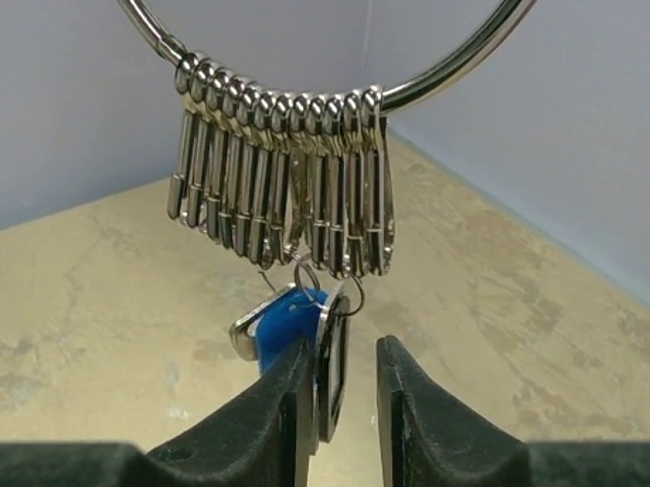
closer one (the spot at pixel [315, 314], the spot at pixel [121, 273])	the spot at pixel [315, 314]
